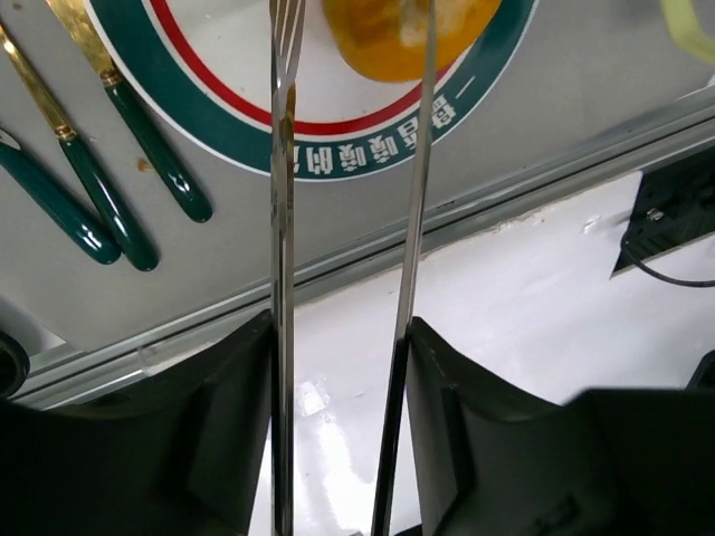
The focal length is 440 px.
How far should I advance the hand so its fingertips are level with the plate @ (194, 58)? 11.3 cm
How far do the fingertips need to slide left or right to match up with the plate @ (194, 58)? Left 6.7 cm
